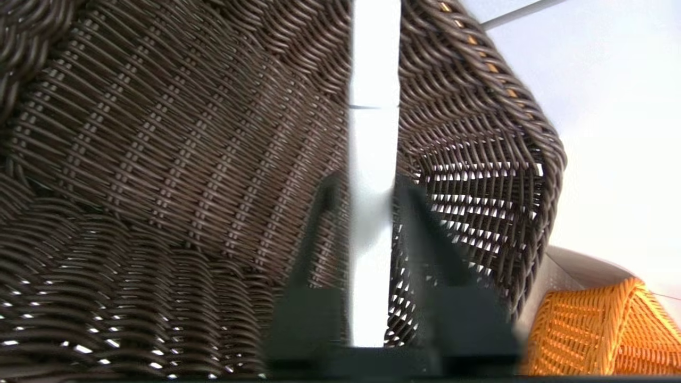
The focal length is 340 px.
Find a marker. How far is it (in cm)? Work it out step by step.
Position in the image: (375, 80)
Edges: (348, 172), (394, 173)
Apparent size = sqrt((394 - 348)^2 + (173 - 172)^2) = 46 px
True size: about 1.6 cm
Distance from the camera = focal length * true size / apparent size = 340 * 1.6 / 46 = 11.8 cm
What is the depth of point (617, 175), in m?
0.23
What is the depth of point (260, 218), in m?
0.21
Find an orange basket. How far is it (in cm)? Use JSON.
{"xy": [601, 330], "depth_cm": 33.0}
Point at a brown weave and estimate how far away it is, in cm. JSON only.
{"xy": [160, 133], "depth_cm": 17.8}
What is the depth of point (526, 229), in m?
0.21
